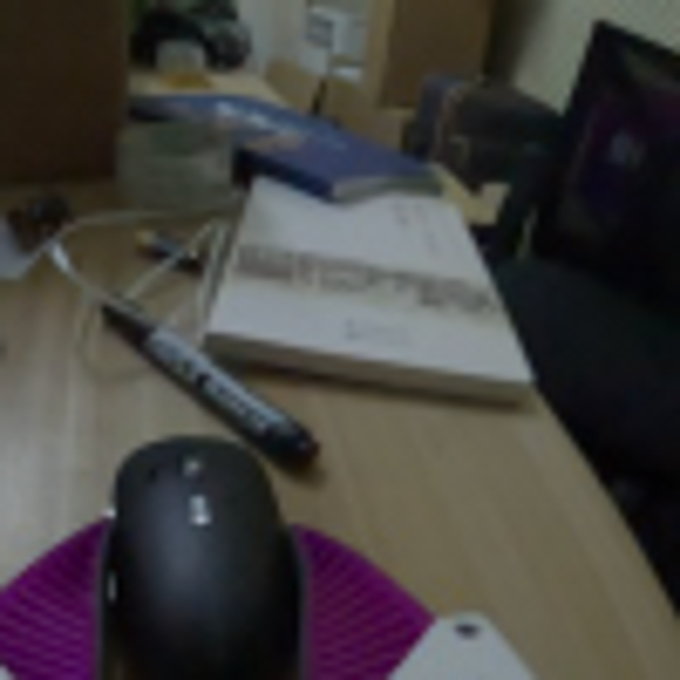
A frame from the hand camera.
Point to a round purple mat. <64, 601>
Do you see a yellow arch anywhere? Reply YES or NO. NO
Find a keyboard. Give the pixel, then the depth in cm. Keyboard not found
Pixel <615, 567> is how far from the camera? Roughly 22.9 centimeters
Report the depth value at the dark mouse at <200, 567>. Roughly 14.1 centimeters
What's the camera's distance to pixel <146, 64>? Roughly 94.4 centimeters
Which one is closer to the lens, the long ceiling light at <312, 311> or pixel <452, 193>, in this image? Not in the image
